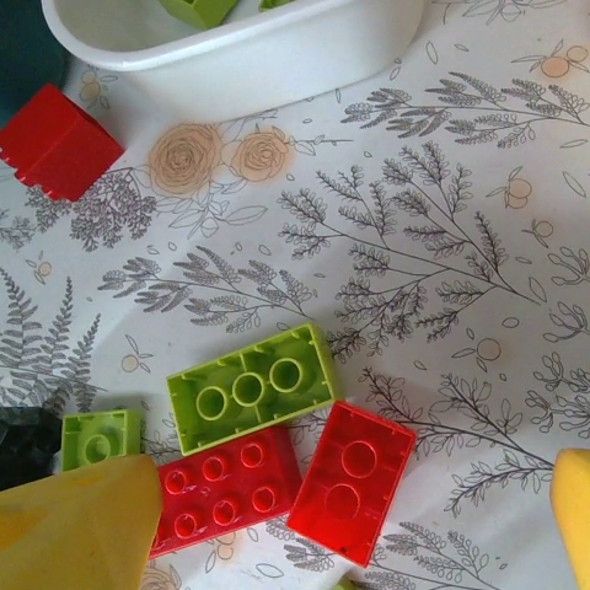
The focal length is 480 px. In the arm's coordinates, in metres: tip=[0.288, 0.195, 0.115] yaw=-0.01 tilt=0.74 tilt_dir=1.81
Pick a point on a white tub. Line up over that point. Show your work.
White tub: pixel (288, 54)
Where the gripper would land: (403, 456)
Error right in the image: about -0.036 m
Error up in the image: about 0.153 m
Image right, in the arm's axes = (cos(yaw), sin(yaw)) = (cos(-0.01), sin(-0.01)) = (1.000, -0.010)
Image up, in the arm's axes = (-sin(yaw), cos(yaw)) = (0.010, 1.000)
Move = error right * image right + error up * image up = -0.036 * (1.000, -0.010) + 0.153 * (0.010, 1.000) = (-0.034, 0.153) m
New position = tip + move = (0.288, 0.195) + (-0.034, 0.153) = (0.254, 0.348) m
Distance to move = sqrt((-0.034)^2 + 0.153^2) = 0.157 m
Lined up already (within 0.02 m)? 0.157 >= 0.02, so no
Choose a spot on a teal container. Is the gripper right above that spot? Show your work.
Teal container: pixel (9, 54)
Where the gripper would land: (403, 456)
Error right in the image: about -0.178 m
Error up in the image: about 0.184 m
Image right, in the arm's axes = (cos(yaw), sin(yaw)) = (cos(-0.01), sin(-0.01)) = (1.000, -0.010)
Image up, in the arm's axes = (-sin(yaw), cos(yaw)) = (0.010, 1.000)
Move = error right * image right + error up * image up = -0.178 * (1.000, -0.010) + 0.184 * (0.010, 1.000) = (-0.176, 0.186) m
New position = tip + move = (0.288, 0.195) + (-0.176, 0.186) = (0.112, 0.381) m
Distance to move = sqrt((-0.176)^2 + 0.186^2) = 0.256 m
Lined up (within 0.02 m)? 0.256 >= 0.02, so no
